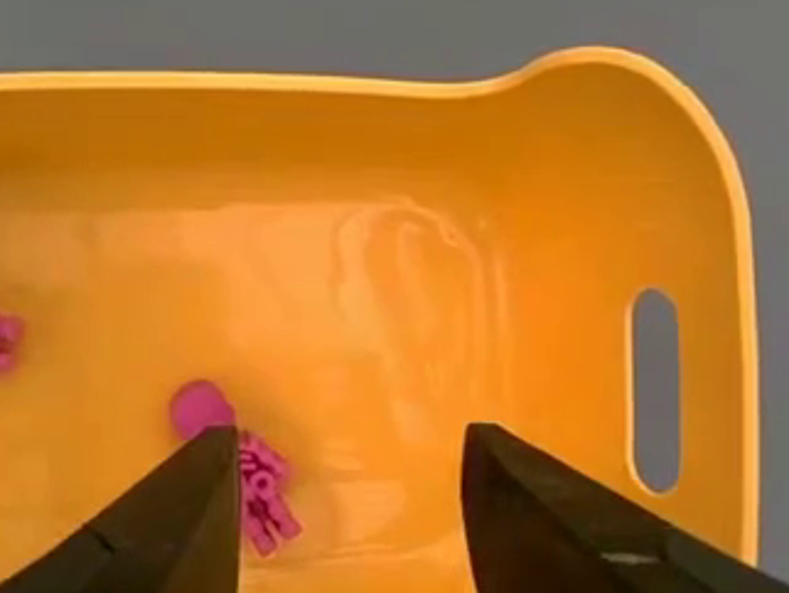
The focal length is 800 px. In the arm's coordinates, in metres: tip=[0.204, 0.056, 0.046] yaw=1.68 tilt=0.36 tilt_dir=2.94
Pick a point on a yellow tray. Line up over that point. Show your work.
Yellow tray: pixel (369, 247)
Going straight down, the gripper lands at: (305, 423)
Offset right in the image: about 0.013 m
Offset up in the image: about 0.036 m
Image right, in the arm's axes = (cos(yaw), sin(yaw)) = (cos(1.68), sin(1.68)) = (-0.109, 0.994)
Image up, in the arm's axes = (-sin(yaw), cos(yaw)) = (-0.994, -0.109)
Move = offset right * image right + offset up * image up = 0.013 * (-0.109, 0.994) + 0.036 * (-0.994, -0.109) = (-0.037, 0.009) m
Target = tip + move = (0.204, 0.056) + (-0.037, 0.009) = (0.167, 0.065) m
Distance to move = sqrt((-0.037)^2 + 0.009^2) = 0.038 m
Lined up already (within 0.02 m)? 0.038 >= 0.02, so no
